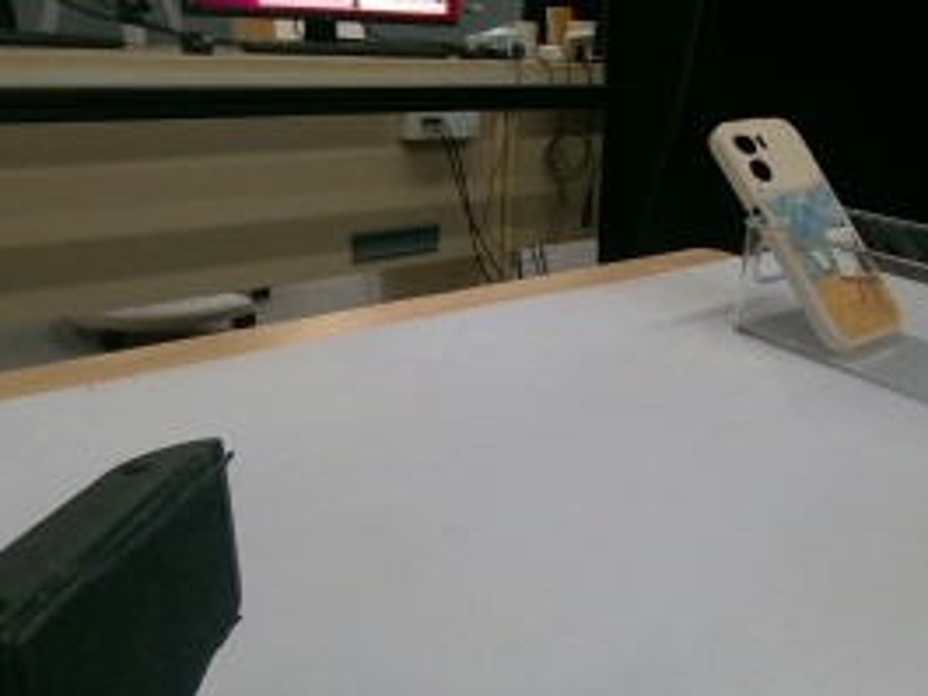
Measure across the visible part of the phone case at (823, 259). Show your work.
Real span ~ 16.7 cm
Opposite edges: (743, 120), (871, 341)
Apparent span = sqrt((871 - 743)**2 + (341 - 120)**2) = 255 px
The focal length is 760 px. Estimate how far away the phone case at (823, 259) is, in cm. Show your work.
Distance from the camera = focal length * real span / apparent span = 760 * 16.7 / 255 = 49.8 cm
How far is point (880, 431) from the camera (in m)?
0.379
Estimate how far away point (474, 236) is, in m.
1.747
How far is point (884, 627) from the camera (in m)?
0.249
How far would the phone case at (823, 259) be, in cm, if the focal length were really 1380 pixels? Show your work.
Distance from the camera = focal length * real span / apparent span = 1380 * 16.7 / 255 = 90.4 cm
